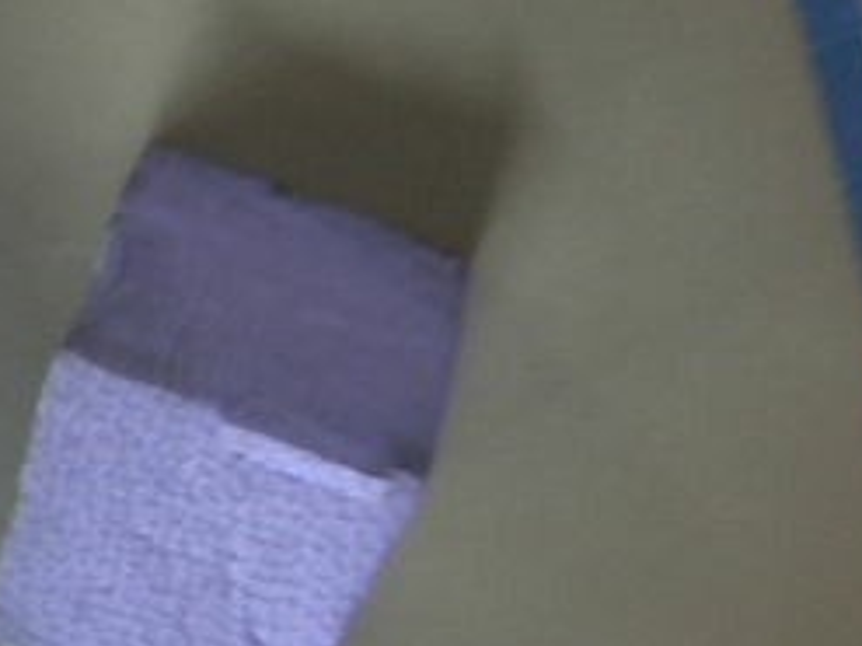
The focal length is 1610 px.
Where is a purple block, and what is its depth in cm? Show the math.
Position in the image: (242, 406)
Endpoints: (46, 382), (406, 518)
Apparent span = √((406 − 46)² + (518 − 382)²) = 385 px
True span ≈ 5.3 cm
Depth = focal length × true span ÷ apparent span = 1610 × 5.3 ÷ 385 = 22.2 cm
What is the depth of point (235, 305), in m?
0.238
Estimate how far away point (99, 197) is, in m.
0.274
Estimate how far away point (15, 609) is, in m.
0.241
